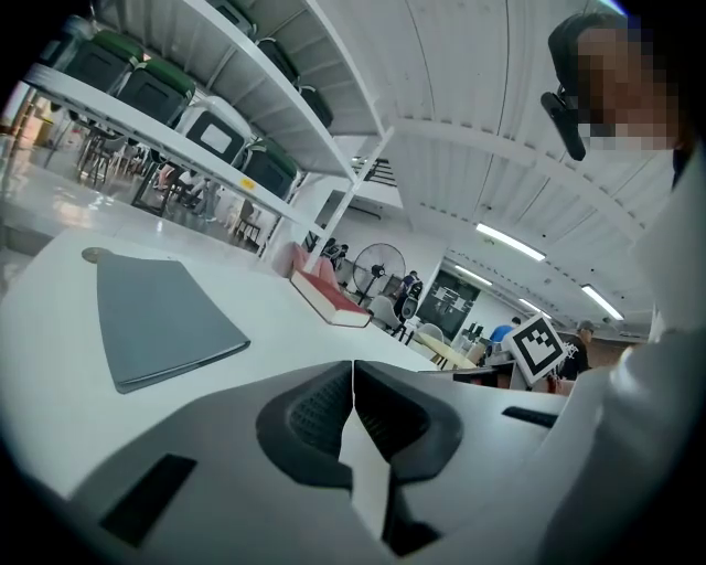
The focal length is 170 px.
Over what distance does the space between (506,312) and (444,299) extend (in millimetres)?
2216

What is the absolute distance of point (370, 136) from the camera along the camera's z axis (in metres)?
1.044

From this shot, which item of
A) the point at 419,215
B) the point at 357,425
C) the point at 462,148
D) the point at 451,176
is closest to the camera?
the point at 357,425

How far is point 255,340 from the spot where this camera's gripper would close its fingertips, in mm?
180

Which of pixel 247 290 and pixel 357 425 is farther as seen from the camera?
pixel 247 290

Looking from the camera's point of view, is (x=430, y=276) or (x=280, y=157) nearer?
(x=280, y=157)

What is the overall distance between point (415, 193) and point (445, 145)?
142.9cm

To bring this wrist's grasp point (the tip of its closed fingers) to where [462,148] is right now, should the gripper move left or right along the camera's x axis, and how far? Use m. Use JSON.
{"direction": "right", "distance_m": 1.382}

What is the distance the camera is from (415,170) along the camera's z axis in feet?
8.190

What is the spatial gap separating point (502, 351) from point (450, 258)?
5.228m

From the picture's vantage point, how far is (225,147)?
49.6 centimetres

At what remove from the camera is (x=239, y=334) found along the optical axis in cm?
18.4

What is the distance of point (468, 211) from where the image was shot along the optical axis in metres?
2.659

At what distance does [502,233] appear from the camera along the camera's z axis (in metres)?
2.025

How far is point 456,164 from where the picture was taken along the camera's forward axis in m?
1.886

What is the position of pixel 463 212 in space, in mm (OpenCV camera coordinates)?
(2146, -1287, 2768)

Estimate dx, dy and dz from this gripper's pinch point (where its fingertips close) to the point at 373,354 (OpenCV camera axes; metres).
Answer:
(0.041, 0.125, 0.263)

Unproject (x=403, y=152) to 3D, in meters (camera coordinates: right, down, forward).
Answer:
(0.771, -1.926, 2.146)

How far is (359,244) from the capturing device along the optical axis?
485.1 cm

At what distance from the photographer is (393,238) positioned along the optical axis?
4.571 m

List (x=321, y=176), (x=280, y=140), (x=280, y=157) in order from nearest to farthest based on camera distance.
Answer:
1. (x=280, y=157)
2. (x=280, y=140)
3. (x=321, y=176)

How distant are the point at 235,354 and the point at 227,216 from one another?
171.13 inches

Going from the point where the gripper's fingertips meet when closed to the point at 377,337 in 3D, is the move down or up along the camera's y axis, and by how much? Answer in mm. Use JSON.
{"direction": "down", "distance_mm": 135}

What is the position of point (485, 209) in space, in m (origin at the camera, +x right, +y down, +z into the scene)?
(2.266, -1.190, 2.288)

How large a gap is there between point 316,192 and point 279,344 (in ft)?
4.725

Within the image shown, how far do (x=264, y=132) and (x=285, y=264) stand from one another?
3.475ft

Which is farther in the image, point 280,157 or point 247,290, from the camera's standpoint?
point 280,157
